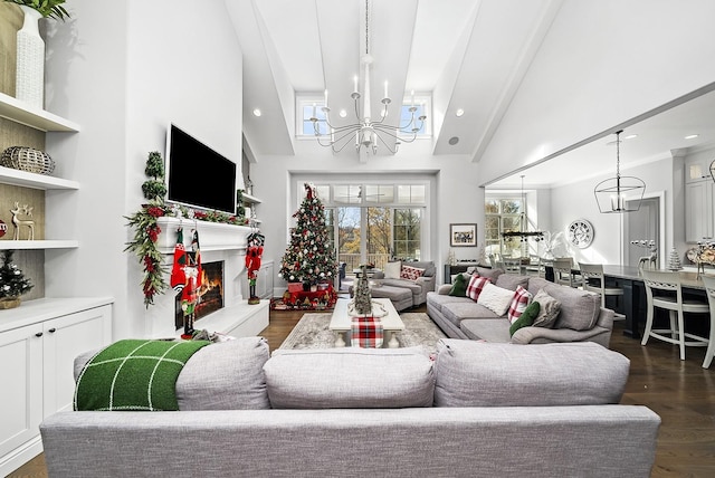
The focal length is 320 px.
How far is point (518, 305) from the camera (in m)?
3.316
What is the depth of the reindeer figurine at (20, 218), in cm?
232.6
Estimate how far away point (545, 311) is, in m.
2.793
